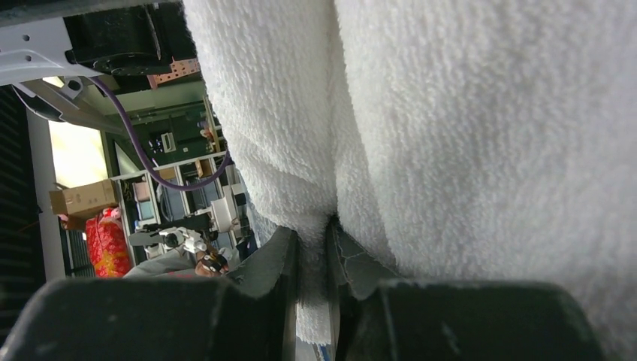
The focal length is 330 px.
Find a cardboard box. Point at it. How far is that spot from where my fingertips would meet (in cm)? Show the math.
Where the fingertips would meet: at (313, 218), depth ~ 15.0 cm
Cardboard box: at (81, 199), depth ~ 293.5 cm
Ahead = object depth - fingertip depth = 293.5 - 15.0 = 278.5 cm
Right of the fingertips ~ -214.5 cm
Down from the fingertips ~ 14.7 cm
Straight-line distance = sqrt(ahead**2 + right**2 + down**2) = sqrt(278.5**2 + (-214.5)**2 + 14.7**2) = 351.8 cm
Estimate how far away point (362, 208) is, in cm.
10.8
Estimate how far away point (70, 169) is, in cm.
320.0
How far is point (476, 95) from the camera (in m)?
0.06
